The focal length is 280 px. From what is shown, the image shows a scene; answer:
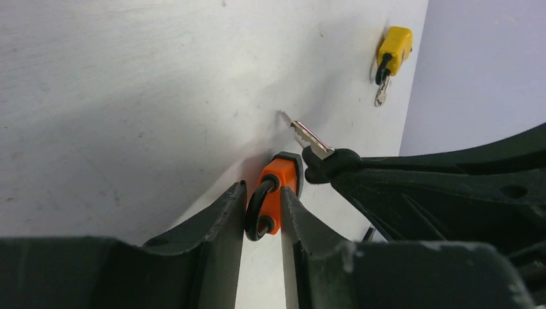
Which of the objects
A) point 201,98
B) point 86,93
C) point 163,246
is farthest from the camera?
point 201,98

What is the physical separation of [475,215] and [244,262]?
14.9 centimetres

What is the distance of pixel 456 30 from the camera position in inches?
20.62

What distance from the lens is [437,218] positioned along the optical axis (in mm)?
140

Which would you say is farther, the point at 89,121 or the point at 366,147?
the point at 366,147

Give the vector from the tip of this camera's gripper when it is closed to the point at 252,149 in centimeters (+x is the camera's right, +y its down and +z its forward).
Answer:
(-0.7, -2.2, 2.7)

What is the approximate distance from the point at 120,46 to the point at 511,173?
0.18 m

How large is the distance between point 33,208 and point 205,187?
7.5 centimetres

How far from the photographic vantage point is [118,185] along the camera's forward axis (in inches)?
4.33

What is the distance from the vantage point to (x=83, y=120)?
0.307 ft

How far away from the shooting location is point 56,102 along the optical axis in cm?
8.6

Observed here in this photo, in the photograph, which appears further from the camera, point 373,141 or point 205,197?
point 373,141

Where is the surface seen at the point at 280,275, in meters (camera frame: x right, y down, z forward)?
(0.009, 0.113, 0.268)

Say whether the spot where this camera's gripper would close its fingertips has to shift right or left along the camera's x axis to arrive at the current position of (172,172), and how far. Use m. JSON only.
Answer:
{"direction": "left", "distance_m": 0.041}

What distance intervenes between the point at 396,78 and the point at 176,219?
42.1 cm

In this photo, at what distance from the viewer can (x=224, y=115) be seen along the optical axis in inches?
5.84

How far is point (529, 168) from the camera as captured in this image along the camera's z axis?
0.14 meters

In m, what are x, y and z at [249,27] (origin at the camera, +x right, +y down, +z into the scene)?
(-0.012, -0.069, 0.146)

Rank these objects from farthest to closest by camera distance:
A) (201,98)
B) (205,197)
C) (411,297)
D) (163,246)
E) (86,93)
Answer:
(205,197)
(201,98)
(86,93)
(163,246)
(411,297)

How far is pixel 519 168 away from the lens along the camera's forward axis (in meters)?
0.14

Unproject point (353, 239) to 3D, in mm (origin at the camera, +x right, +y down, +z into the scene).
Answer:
(146, 145, 496)

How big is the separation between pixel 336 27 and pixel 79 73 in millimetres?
196

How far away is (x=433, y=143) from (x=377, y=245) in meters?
0.71

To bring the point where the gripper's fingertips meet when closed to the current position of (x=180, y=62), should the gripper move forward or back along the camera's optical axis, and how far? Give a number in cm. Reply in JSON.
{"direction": "back", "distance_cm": 3.2}

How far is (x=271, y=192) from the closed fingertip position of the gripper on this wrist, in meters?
0.01

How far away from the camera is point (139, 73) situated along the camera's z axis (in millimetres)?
105

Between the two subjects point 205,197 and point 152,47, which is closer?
point 152,47
